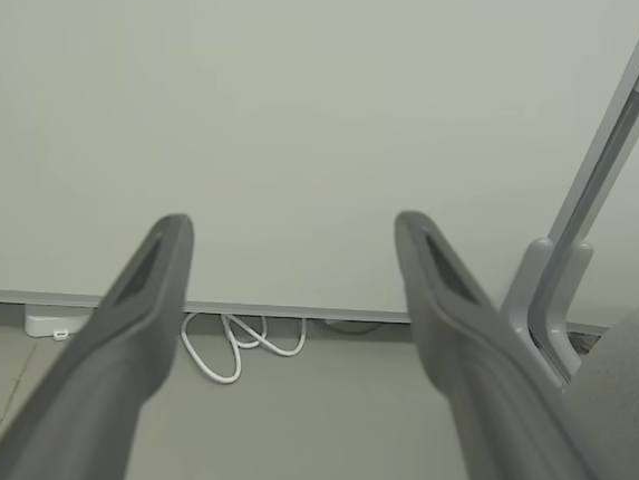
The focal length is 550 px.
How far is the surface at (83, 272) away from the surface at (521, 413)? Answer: 0.767 m
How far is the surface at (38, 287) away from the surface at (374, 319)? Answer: 0.502 m
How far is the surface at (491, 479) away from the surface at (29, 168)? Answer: 0.705 m
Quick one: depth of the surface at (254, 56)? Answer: 0.629 m
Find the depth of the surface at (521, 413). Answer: 0.065 m
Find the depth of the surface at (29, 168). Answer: 0.652 m
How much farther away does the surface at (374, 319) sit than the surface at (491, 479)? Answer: 0.831 m
